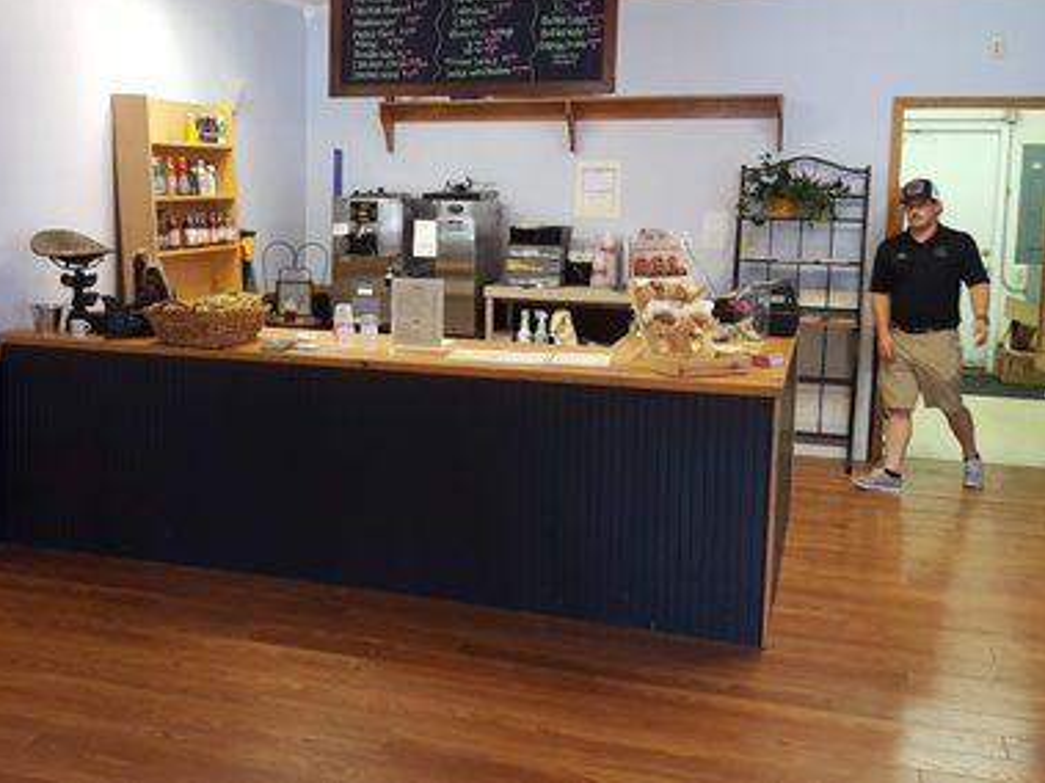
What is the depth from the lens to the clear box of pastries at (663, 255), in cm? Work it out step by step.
Opposite edges: (628, 262), (691, 262)
Physical size across the line of sight ≈ 22.1 cm
Size in pixels = 691 − 628 = 63 px
Focal length ≈ 1220 px
Distance = focal length × physical size / size in pixels = 1220 × 22.1 / 63 = 428.0 cm
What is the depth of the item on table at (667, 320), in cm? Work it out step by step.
Opposite edges: (633, 321), (715, 321)
Physical size across the line of sight ≈ 27.3 cm
Size in pixels = 715 − 633 = 82 px
Distance = focal length × physical size / size in pixels = 1220 × 27.3 / 82 = 406.2 cm
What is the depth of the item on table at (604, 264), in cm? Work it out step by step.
Opposite edges: (607, 233), (605, 288)
Physical size across the line of sight ≈ 30.6 cm
Size in pixels = √((607 − 605)² + (288 − 233)²) = 55 px
Distance = focal length × physical size / size in pixels = 1220 × 30.6 / 55 = 678.8 cm
